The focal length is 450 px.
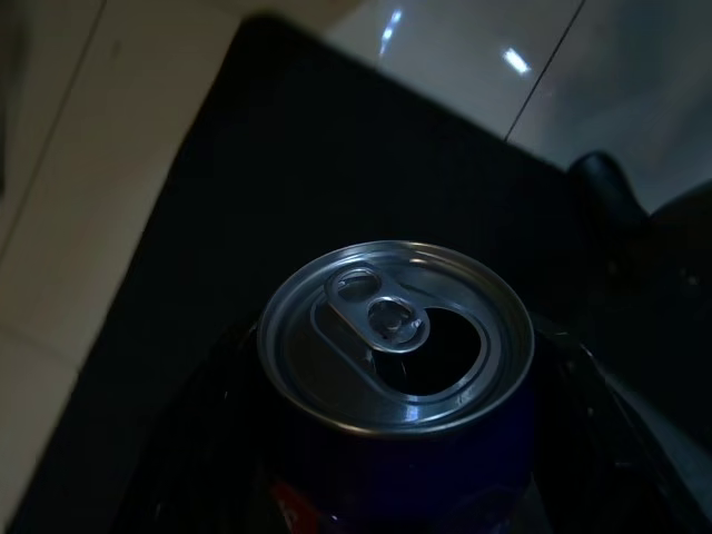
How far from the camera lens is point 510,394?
0.228 feet

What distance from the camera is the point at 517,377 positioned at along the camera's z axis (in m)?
0.071

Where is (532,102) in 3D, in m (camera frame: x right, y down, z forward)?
(0.230, -0.217, 0.578)

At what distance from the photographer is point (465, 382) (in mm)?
71

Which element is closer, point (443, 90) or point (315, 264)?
point (315, 264)

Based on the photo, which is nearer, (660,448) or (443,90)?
(660,448)

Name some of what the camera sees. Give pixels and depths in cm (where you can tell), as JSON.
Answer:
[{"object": "dark mat", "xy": [223, 223]}, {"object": "blue can", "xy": [396, 334], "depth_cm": 7.8}]

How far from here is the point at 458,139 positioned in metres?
0.577

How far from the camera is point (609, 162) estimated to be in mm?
588

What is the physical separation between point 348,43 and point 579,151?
337 mm

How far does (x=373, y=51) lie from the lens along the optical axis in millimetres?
581

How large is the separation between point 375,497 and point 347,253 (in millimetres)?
46

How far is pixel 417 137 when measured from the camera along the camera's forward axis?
22.51 inches

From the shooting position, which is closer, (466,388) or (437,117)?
(466,388)

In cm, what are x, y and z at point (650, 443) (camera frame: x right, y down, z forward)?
(4.3, 2.6, 6.5)

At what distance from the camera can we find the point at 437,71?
57.3 centimetres
